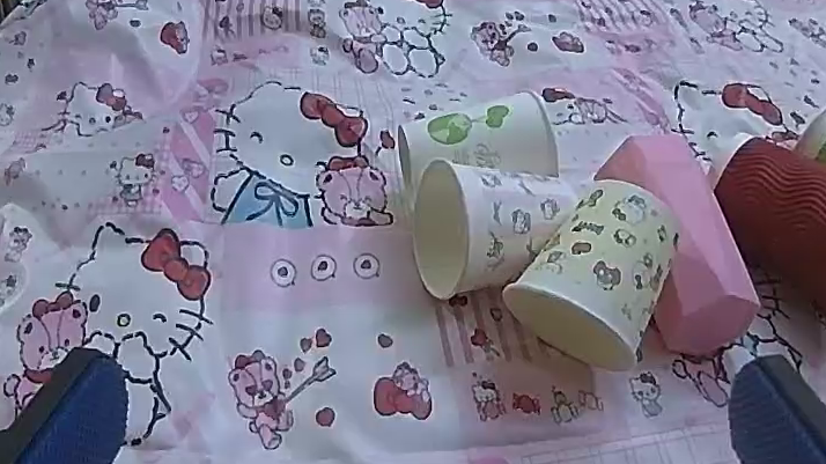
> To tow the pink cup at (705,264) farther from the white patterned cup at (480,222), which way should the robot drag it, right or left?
Right
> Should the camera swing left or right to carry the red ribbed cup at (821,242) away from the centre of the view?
Left
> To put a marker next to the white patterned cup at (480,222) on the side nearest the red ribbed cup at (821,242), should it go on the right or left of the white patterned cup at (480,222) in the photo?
Right
